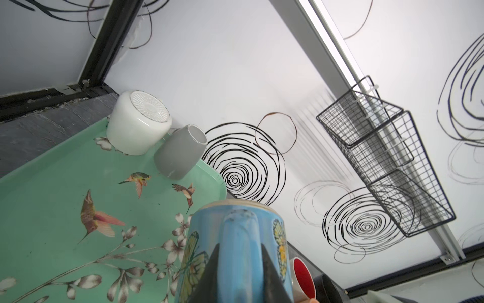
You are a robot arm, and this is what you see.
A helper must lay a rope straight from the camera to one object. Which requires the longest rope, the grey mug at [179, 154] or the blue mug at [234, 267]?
the grey mug
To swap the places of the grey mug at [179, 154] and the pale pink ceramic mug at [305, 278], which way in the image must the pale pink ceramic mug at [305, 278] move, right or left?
left
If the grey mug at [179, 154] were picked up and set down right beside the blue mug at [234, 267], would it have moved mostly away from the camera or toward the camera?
toward the camera
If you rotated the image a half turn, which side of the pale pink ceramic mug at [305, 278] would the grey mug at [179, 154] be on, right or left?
right
